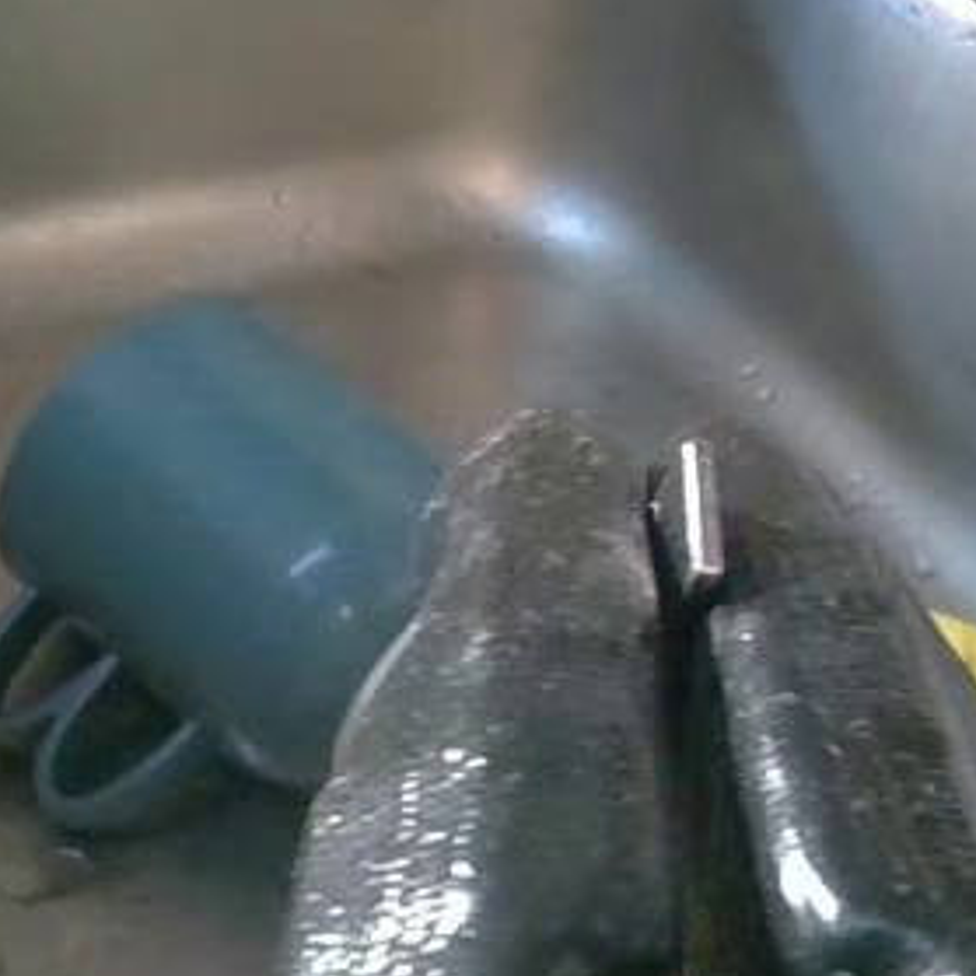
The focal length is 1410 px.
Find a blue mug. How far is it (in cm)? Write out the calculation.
Position in the image: (211, 505)
Endpoints: (56, 819), (307, 355)
Span in the image = √((307 - 56)² + (819 - 355)²) = 528 px
Physical span ≈ 11.3 cm
Depth = focal length × physical span / span in the image = 1410 × 11.3 / 528 = 30.2 cm
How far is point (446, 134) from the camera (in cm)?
48.0
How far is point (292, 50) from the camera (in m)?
0.442
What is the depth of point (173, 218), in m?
0.444
